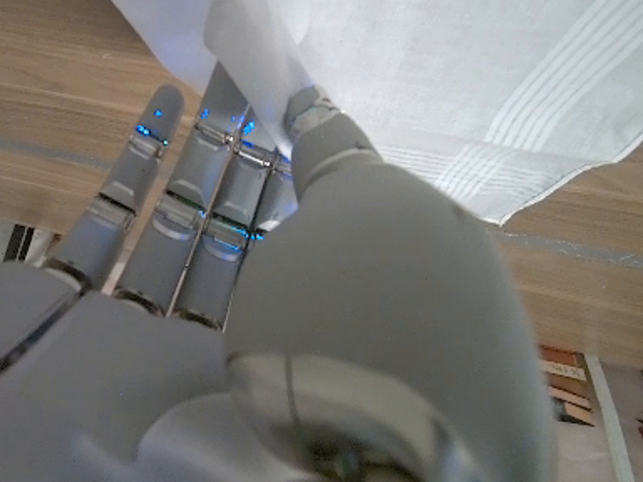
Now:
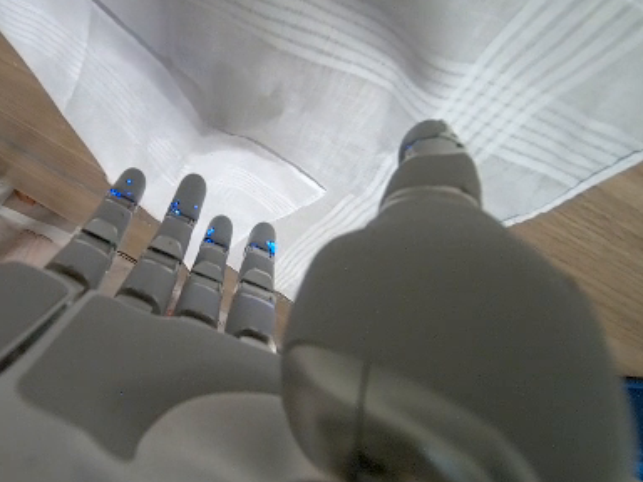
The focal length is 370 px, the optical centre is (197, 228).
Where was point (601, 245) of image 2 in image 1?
out of view
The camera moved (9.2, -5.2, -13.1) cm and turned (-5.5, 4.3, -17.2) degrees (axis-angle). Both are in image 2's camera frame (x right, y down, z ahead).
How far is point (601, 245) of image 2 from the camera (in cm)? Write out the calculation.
In image 1: out of view, so can't triangulate
Estimated depth: about 18.2 cm
